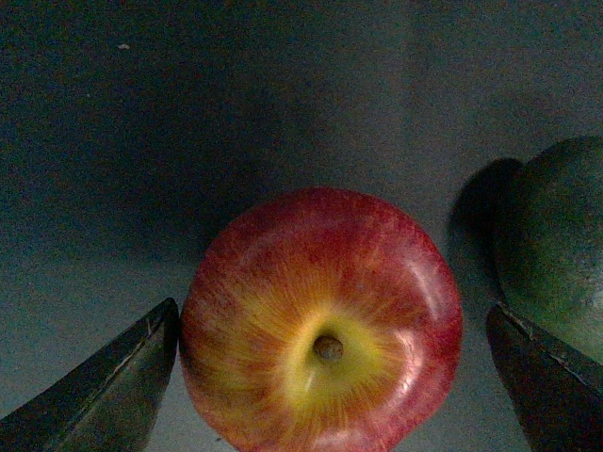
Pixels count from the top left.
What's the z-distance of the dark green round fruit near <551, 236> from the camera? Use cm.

12 centimetres

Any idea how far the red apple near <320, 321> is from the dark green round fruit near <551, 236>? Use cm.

9 centimetres

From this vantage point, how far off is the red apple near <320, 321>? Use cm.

9 centimetres

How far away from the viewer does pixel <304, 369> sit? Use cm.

9 centimetres

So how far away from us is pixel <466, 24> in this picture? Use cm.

16 centimetres

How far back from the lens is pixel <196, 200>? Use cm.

15 centimetres

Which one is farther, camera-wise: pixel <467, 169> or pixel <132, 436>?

pixel <467, 169>

